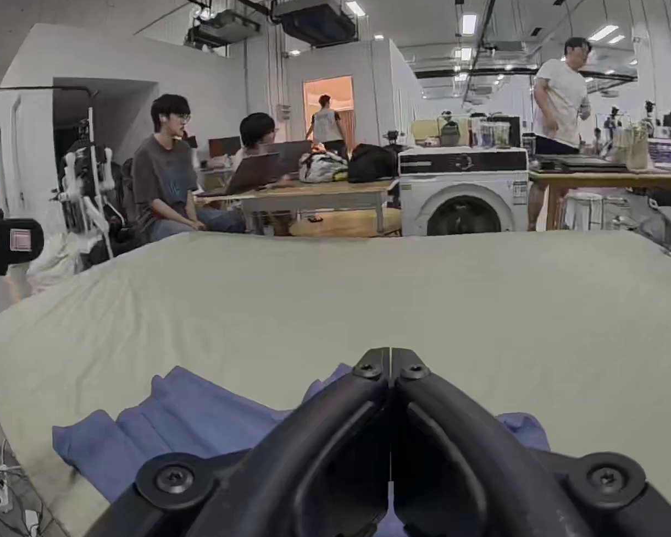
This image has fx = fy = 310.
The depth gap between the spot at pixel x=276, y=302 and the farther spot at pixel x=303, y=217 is 147 centimetres.
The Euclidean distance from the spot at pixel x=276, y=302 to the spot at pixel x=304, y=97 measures 630 centimetres.
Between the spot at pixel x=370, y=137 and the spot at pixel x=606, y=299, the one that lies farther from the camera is the spot at pixel x=370, y=137.
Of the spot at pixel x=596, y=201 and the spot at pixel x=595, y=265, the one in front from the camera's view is the spot at pixel x=595, y=265.
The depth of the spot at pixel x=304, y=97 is 585 centimetres.
